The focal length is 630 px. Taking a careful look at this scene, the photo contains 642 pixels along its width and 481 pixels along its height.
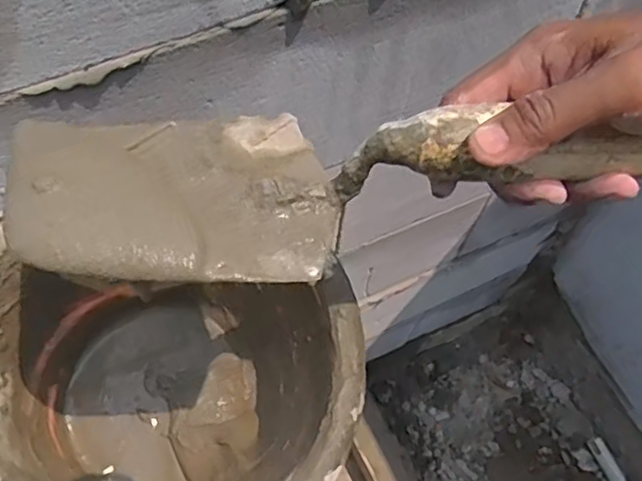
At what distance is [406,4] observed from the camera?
47.6 cm

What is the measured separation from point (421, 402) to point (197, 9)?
1.15 m

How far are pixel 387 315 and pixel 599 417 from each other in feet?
1.87

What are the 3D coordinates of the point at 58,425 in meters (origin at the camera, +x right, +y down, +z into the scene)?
(-0.199, 0.140, 0.465)

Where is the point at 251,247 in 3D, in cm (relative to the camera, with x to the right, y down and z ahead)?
(-3.0, 0.3, 27.5)

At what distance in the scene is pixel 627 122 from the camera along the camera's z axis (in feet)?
0.79

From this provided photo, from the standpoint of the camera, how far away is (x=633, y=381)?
1.19 metres

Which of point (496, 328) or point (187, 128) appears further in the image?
point (496, 328)

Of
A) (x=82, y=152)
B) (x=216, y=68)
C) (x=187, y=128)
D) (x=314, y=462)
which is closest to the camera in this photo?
(x=82, y=152)

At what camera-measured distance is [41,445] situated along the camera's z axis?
42.1 cm

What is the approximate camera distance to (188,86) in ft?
1.45

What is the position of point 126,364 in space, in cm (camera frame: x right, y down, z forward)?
(-15.7, 10.0, 50.0)

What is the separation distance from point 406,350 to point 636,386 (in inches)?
18.13

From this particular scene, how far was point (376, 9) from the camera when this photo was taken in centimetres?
46.5

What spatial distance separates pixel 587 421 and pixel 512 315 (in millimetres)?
270

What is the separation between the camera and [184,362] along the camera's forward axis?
501 mm

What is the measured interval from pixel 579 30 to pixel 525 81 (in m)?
0.03

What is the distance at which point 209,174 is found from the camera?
0.29 meters

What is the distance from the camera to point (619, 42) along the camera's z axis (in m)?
0.25

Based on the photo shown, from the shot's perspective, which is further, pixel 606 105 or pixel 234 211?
pixel 234 211

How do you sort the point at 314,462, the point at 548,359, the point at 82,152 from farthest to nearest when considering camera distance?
the point at 548,359 → the point at 314,462 → the point at 82,152

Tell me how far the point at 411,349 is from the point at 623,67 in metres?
1.22

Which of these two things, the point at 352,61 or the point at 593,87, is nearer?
the point at 593,87
